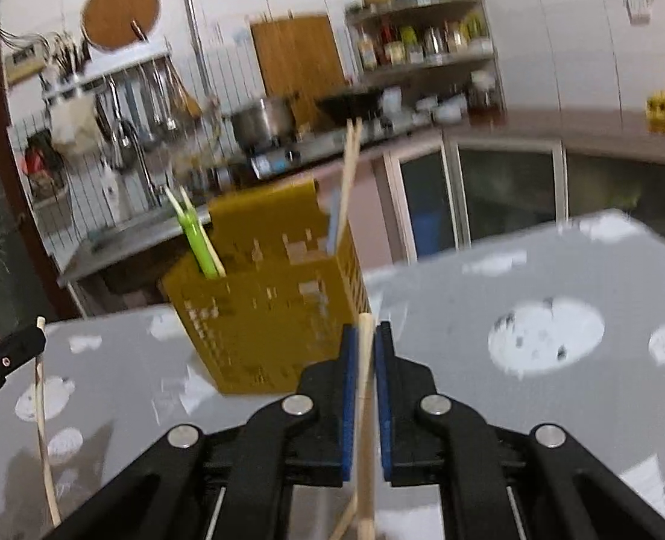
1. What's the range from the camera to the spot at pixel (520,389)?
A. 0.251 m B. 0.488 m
A
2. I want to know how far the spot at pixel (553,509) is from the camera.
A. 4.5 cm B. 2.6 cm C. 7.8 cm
A
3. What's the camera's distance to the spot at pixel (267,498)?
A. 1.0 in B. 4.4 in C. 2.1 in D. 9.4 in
C
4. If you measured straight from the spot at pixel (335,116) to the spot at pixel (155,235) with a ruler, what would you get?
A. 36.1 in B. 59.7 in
A
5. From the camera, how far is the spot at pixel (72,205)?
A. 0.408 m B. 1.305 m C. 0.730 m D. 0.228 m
B
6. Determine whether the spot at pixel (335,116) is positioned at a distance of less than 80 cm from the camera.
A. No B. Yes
A
